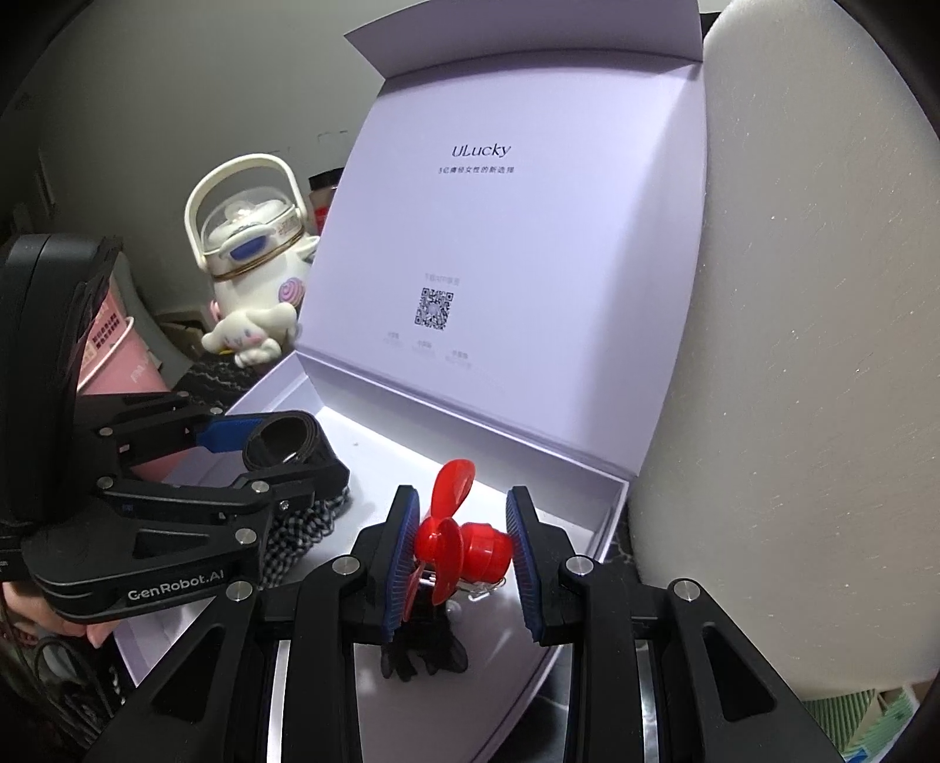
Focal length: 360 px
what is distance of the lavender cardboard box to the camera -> Close to 15.4 cm.
